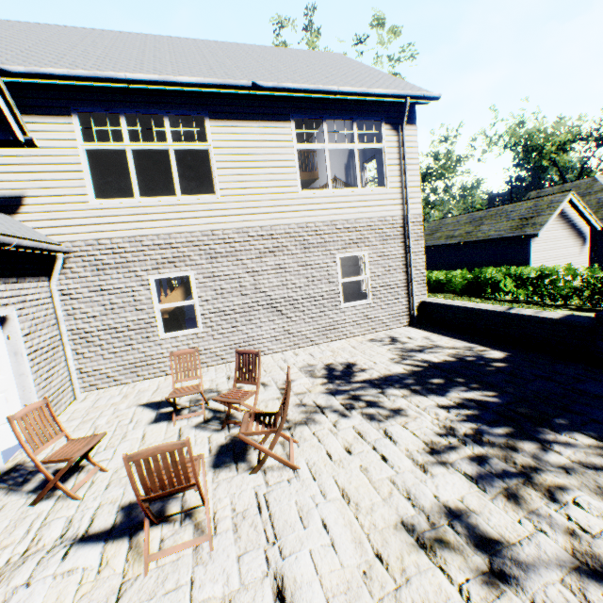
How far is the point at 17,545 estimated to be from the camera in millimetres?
3062

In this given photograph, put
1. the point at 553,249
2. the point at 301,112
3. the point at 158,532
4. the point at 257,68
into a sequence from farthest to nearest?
the point at 553,249 > the point at 257,68 > the point at 301,112 > the point at 158,532

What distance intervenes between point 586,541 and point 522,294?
17.1 meters

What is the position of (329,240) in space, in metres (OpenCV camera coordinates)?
(0.80, -1.76, 8.72)

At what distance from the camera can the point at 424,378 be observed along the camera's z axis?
582 cm

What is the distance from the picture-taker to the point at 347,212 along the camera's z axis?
28.9ft

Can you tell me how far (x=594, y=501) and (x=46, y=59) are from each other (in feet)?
38.7

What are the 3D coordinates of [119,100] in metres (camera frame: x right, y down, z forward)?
(-4.13, -4.56, 6.84)

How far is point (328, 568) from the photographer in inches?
97.5

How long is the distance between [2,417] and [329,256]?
7588mm

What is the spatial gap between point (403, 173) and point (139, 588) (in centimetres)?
1020

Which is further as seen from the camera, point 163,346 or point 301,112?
point 301,112

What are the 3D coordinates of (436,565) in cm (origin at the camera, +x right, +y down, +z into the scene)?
(108, 210, 240)

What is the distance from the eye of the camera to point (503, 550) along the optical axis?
2457mm

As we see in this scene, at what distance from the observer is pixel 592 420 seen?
3.97 metres

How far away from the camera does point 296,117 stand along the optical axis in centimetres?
809

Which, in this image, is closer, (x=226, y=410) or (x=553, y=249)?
(x=226, y=410)

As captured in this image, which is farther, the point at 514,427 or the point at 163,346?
the point at 163,346

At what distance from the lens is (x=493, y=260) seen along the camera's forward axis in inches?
805

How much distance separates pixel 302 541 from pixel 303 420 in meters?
2.07

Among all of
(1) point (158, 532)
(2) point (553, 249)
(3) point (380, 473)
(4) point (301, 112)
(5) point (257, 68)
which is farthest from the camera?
(2) point (553, 249)

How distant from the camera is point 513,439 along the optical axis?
3.78 metres

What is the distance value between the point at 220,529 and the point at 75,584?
48.0 inches
